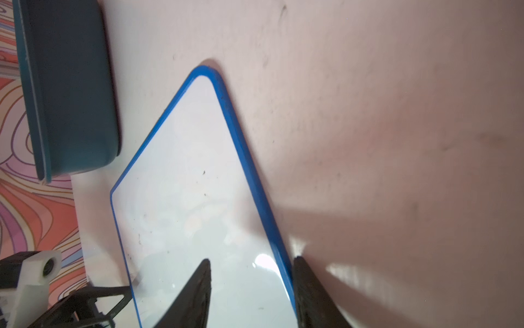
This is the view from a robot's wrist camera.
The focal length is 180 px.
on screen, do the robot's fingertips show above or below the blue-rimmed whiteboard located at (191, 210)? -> below
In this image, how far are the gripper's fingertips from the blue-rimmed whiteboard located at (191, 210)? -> 7.9cm
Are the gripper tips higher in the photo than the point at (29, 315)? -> yes
